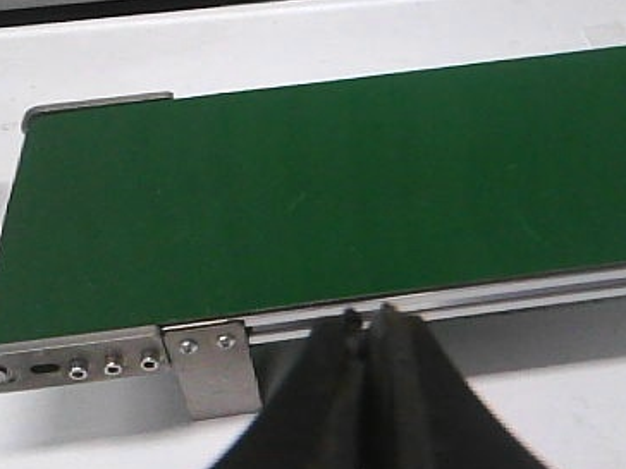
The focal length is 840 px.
**Between the surface at (358, 93) and the surface at (587, 16), what's closest to the camera?**
the surface at (358, 93)

**Find the depth of the surface at (102, 160).**
42.6 cm

**Identify the one closer to the camera: the surface at (141, 196) or the surface at (253, 18).**
the surface at (141, 196)

**Compute the depth of the surface at (618, 19) in camera coordinates.**
58.7 cm

